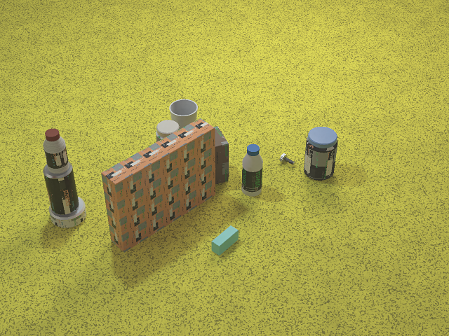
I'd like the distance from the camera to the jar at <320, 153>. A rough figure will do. about 179 cm
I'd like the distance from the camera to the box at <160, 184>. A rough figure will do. about 163 cm
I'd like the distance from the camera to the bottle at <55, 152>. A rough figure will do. about 159 cm
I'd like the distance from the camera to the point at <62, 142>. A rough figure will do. about 160 cm
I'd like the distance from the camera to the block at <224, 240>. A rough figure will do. about 165 cm
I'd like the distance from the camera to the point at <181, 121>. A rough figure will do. about 190 cm
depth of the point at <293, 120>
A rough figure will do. about 204 cm
